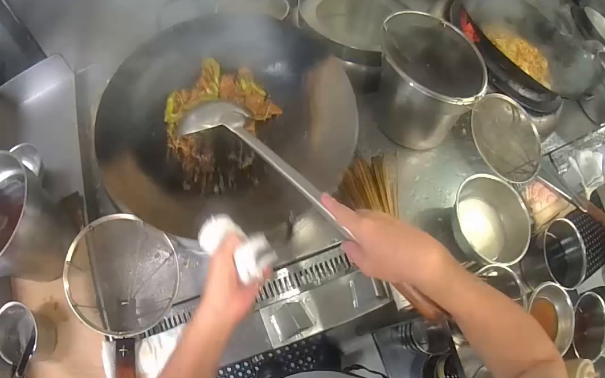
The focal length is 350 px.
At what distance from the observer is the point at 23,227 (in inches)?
16.75

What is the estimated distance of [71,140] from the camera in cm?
74.5

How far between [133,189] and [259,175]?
0.247m

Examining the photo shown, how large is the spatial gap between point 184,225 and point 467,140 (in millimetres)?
697

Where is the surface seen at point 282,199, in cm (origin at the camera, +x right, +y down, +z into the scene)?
(-4.0, 2.1, 69.6)

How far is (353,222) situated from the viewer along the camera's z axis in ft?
1.249

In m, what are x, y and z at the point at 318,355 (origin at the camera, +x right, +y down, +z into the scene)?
(0.079, 0.633, 1.241)

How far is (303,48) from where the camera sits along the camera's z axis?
660 mm

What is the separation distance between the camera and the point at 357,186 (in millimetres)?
682

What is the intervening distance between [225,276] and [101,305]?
352mm

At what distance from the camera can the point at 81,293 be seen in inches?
22.01

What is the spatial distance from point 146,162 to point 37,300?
38.6 cm

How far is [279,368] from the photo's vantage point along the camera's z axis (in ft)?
3.964

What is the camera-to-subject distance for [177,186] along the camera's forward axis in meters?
0.590

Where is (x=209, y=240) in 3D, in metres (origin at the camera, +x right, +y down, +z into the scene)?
(-0.124, 0.069, 0.454)

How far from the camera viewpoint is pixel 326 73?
607mm
